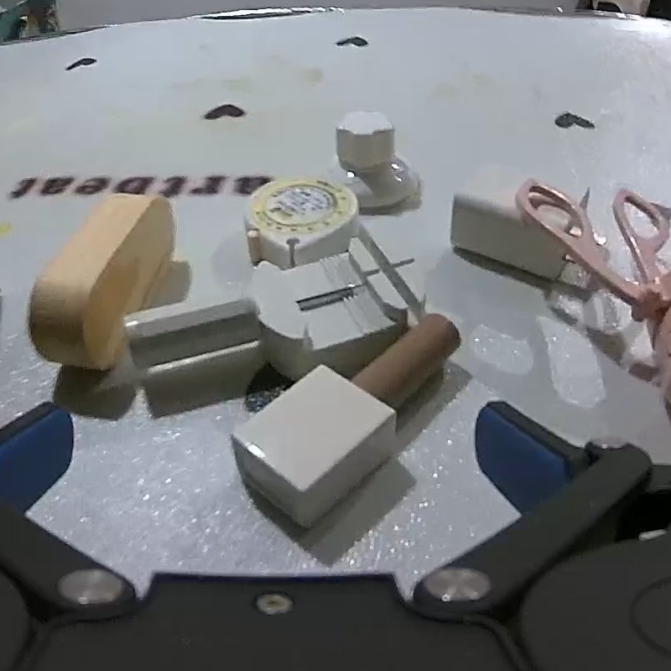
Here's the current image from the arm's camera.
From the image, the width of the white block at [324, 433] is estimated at 0.042 m.
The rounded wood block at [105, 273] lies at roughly 0.213 m from the camera.
